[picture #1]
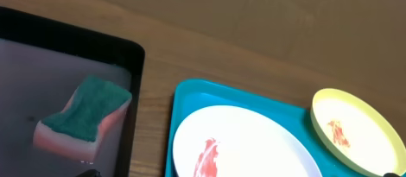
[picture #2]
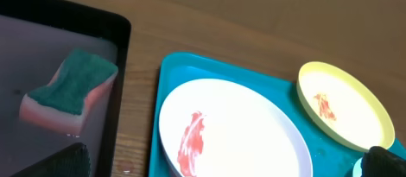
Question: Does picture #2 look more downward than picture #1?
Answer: Yes.

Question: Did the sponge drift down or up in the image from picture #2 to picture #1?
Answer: Down.

